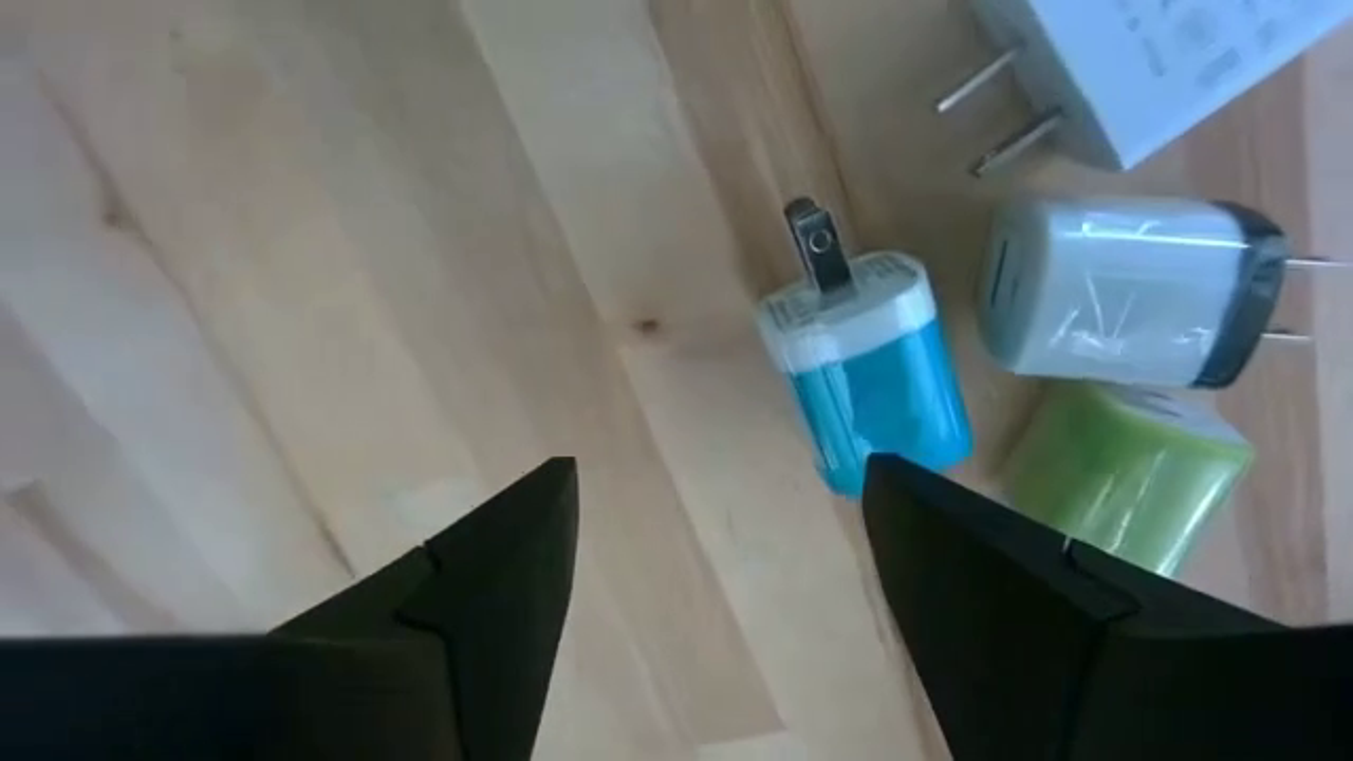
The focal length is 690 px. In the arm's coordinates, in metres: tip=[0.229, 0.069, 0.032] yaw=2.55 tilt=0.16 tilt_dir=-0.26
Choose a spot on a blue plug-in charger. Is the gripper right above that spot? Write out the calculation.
Blue plug-in charger: pixel (867, 385)
Where the gripper would land: (751, 385)
Error right in the picture ≈ 0.019 m
Error up in the picture ≈ 0.014 m
Picture right, in the arm's axes = (cos(yaw), sin(yaw)) = (cos(2.55), sin(2.55)) = (-0.830, 0.558)
Picture up, in the arm's axes = (-sin(yaw), cos(yaw)) = (-0.558, -0.830)
Move = error right · picture right + error up · picture up = 0.019 · (-0.830, 0.558) + 0.014 · (-0.558, -0.830) = (-0.024, -0.001) m
Goal = tip + move = (0.229, 0.069) + (-0.024, -0.001) = (0.205, 0.068) m
Length of the move = √((-0.024)² + (-0.001)²) = 0.024 m
Lined up (within 0.02 m)? 0.024 ≥ 0.02, so no
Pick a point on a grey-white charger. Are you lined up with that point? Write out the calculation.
Grey-white charger: pixel (1119, 286)
Where the gripper would land: (751, 385)
Error right in the picture ≈ 0.056 m
Error up in the picture ≈ 0.032 m
Picture right, in the arm's axes = (cos(yaw), sin(yaw)) = (cos(2.55), sin(2.55)) = (-0.830, 0.558)
Picture up, in the arm's axes = (-sin(yaw), cos(yaw)) = (-0.558, -0.830)
Move = error right · picture right + error up · picture up = 0.056 · (-0.830, 0.558) + 0.032 · (-0.558, -0.830) = (-0.064, 0.005) m
Goal = tip + move = (0.229, 0.069) + (-0.064, 0.005) = (0.165, 0.074) m
Length of the move = √((-0.064)² + 0.005²) = 0.064 m
Lined up (within 0.02 m)? 0.064 ≥ 0.02, so no
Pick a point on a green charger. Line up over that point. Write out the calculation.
Green charger: pixel (1119, 485)
Where the gripper would land: (751, 385)
Error right in the picture ≈ 0.066 m
Error up in the picture ≈ -0.005 m
Picture right, in the arm's axes = (cos(yaw), sin(yaw)) = (cos(2.55), sin(2.55)) = (-0.830, 0.558)
Picture up, in the arm's axes = (-sin(yaw), cos(yaw)) = (-0.558, -0.830)
Move = error right · picture right + error up · picture up = 0.066 · (-0.830, 0.558) + (-0.005) · (-0.558, -0.830) = (-0.052, 0.041) m
Goal = tip + move = (0.229, 0.069) + (-0.052, 0.041) = (0.177, 0.110) m
Length of the move = √((-0.052)² + 0.041²) = 0.066 m
Lined up before moving (within 0.02 m)? 0.066 ≥ 0.02, so no
